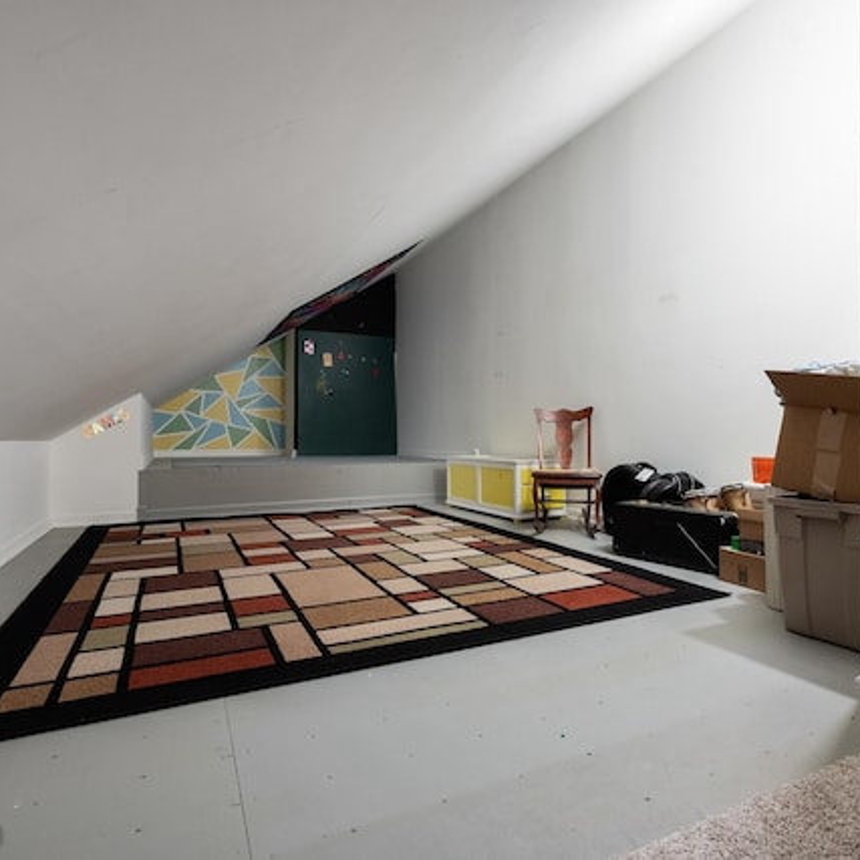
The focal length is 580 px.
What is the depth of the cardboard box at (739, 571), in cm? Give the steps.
Edge pixels: (718, 568), (765, 568)
Physical span ≈ 20.7 cm
Apparent span = 765 - 718 = 47 px
Depth = focal length · physical span / apparent span = 580 · 20.7 / 47 = 255.4 cm
